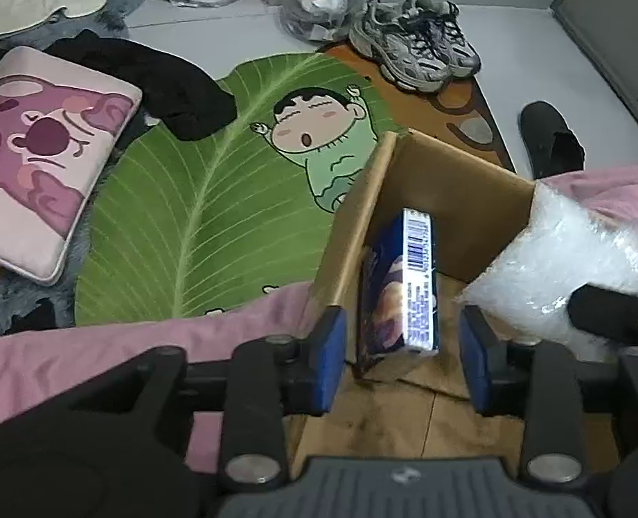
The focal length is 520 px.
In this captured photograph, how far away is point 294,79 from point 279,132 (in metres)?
0.15

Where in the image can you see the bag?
(569, 260)

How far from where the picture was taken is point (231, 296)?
0.75m

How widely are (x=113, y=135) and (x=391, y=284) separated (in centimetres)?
68.6

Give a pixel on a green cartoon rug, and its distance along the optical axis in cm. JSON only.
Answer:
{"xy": [216, 191], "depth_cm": 83.2}

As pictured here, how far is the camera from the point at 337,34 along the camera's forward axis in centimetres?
104.0

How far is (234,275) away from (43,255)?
0.938 ft

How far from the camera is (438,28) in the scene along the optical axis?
3.292 ft

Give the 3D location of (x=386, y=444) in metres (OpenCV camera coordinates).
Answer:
(0.031, 0.093, 0.244)

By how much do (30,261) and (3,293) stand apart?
79mm

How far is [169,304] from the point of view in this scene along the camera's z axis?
72.8 centimetres

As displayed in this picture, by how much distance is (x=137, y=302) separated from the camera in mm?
713

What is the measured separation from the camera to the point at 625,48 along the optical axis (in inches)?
45.45

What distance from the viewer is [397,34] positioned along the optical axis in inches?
38.79

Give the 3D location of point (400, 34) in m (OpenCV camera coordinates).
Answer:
(0.160, -0.463, 0.986)

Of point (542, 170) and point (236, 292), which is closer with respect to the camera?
point (236, 292)

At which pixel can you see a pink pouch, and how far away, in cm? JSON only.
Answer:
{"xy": [29, 156], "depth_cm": 68.1}

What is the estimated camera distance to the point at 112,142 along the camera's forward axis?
2.526 feet

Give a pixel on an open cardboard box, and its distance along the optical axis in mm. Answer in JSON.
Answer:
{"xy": [445, 177], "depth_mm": 228}

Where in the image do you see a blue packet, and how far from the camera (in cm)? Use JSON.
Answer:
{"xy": [403, 288], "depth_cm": 22.1}

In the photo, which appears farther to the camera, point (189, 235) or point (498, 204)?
point (189, 235)

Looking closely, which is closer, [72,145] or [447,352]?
[447,352]
